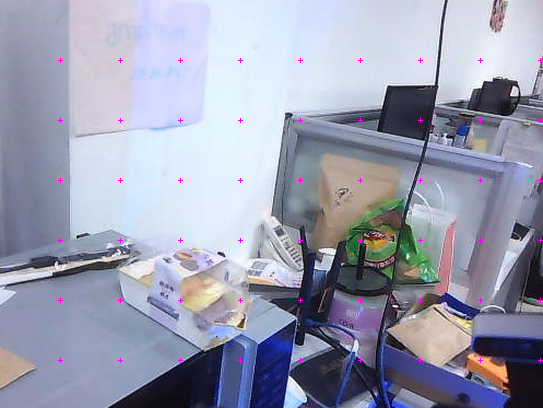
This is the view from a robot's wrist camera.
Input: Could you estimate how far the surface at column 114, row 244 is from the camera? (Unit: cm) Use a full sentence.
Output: From the viewpoint of this photo, the surface at column 114, row 244 is 64.8 centimeters away.
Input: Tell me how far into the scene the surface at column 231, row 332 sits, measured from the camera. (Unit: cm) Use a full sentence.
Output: The surface at column 231, row 332 appears at a camera distance of 46.5 centimeters.
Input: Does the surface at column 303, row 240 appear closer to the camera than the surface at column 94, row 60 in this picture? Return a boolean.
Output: false
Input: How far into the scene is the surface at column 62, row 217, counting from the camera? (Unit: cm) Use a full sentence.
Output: Along the camera's viewing axis, the surface at column 62, row 217 is 78.3 centimeters out.
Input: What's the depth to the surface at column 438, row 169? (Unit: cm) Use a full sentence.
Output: Relative to the camera, the surface at column 438, row 169 sits at a depth of 121.1 centimeters.
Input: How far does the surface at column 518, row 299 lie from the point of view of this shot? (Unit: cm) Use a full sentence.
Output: From where the picture was taken, the surface at column 518, row 299 is about 228.3 centimeters away.
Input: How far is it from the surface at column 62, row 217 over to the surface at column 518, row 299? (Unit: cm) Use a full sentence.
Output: The surface at column 62, row 217 and the surface at column 518, row 299 sit about 212.7 centimeters from each other.
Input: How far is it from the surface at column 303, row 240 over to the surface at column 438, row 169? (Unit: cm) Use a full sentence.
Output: The actual distance between the surface at column 303, row 240 and the surface at column 438, row 169 is close to 37.9 centimeters.
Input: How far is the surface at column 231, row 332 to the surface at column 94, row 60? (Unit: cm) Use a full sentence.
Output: The distance of the surface at column 231, row 332 from the surface at column 94, row 60 is about 48.3 centimeters.
